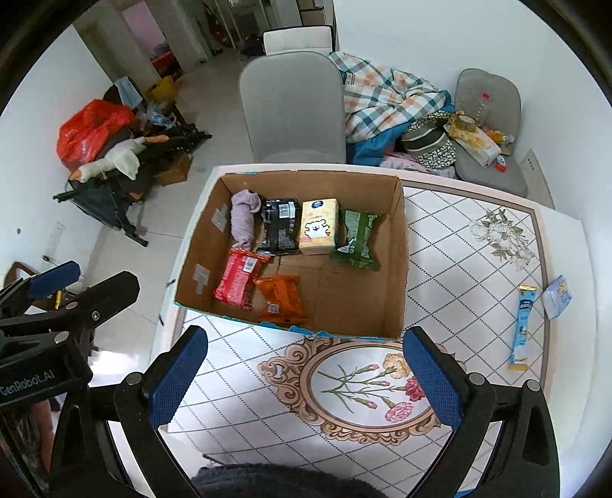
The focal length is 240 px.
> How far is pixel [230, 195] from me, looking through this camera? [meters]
Around 0.428 meters
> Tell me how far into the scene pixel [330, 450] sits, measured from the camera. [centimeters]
Around 28.6 centimeters
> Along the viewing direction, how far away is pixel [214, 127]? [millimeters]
Around 1718 millimeters
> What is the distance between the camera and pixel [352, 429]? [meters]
Around 0.295 meters
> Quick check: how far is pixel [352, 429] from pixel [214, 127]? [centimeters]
Around 218.0 centimeters
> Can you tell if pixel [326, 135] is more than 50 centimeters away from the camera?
Yep
